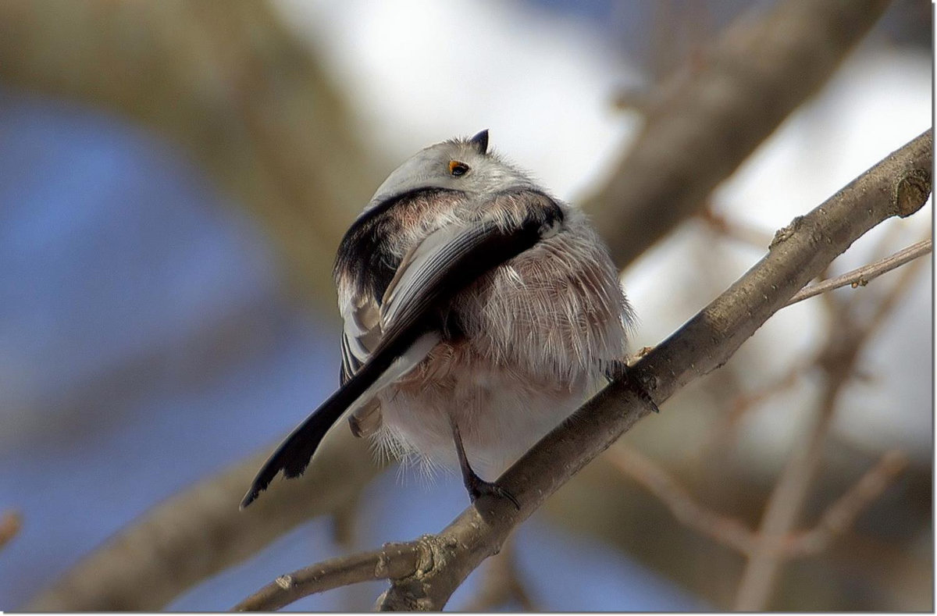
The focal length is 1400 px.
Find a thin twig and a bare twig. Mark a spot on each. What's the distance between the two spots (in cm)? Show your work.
Thin twig: at (810, 447), depth ≈ 36.3 cm
Bare twig: at (667, 371), depth ≈ 28.1 cm
Difference across the image ≈ 5.4 cm
Depth difference = 36.3 - 28.1 = 8.2 cm
Straight-line distance = sqrt(difference across the image^2 + depth difference^2) = sqrt(5.4^2 + 8.2^2) = 9.8 cm
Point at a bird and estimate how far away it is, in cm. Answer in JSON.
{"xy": [465, 318], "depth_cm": 27.3}
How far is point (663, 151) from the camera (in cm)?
40.5
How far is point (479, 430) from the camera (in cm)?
28.8
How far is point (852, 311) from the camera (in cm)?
36.0
